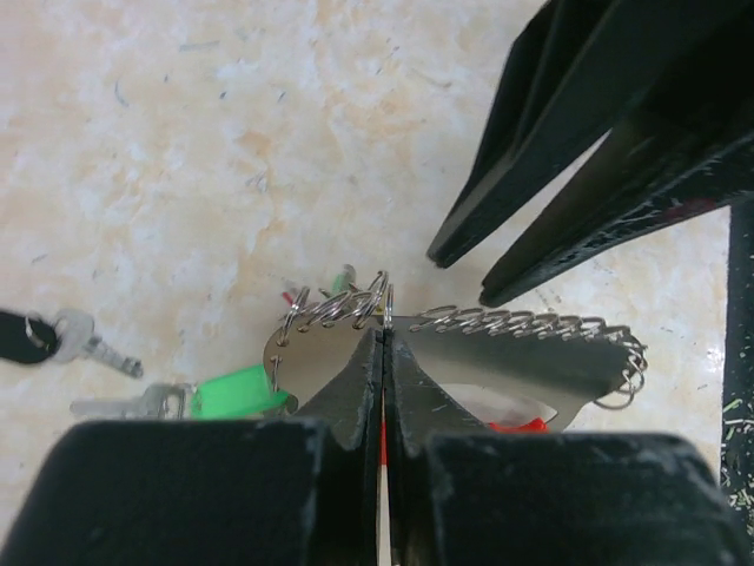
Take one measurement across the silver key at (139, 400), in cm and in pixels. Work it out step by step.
True span ≈ 5.2 cm
Endpoints: (76, 400), (185, 401)
Span in pixels = √((185 - 76)² + (401 - 400)²) = 109 px
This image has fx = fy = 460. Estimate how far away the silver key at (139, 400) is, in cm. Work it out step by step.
Distance from the camera = focal length × true span / span in pixels = 460 × 5.2 / 109 = 21.9 cm
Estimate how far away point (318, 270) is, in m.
0.242
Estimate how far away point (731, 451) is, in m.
0.244
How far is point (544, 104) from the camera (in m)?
0.120
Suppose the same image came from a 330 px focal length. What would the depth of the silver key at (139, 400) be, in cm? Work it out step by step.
Distance from the camera = focal length × true span / span in pixels = 330 × 5.2 / 109 = 15.7 cm
